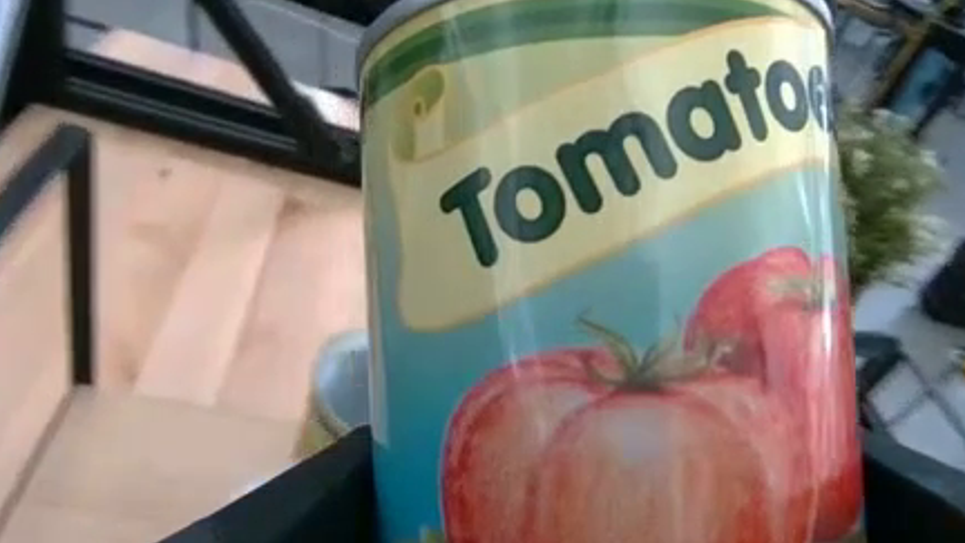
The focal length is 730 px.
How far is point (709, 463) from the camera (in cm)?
7.4
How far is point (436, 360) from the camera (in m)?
0.079
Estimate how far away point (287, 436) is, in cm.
36.9
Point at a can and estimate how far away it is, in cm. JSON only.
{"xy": [613, 349], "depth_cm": 7.4}
